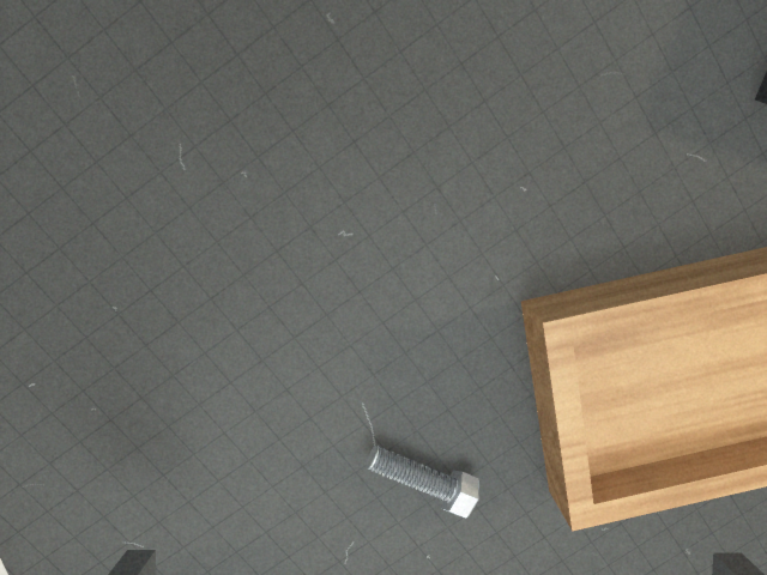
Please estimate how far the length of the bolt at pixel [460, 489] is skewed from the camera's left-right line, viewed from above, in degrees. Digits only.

27

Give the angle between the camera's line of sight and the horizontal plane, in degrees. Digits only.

74

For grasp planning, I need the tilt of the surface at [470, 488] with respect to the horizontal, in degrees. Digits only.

59

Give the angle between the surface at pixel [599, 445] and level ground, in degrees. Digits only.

0

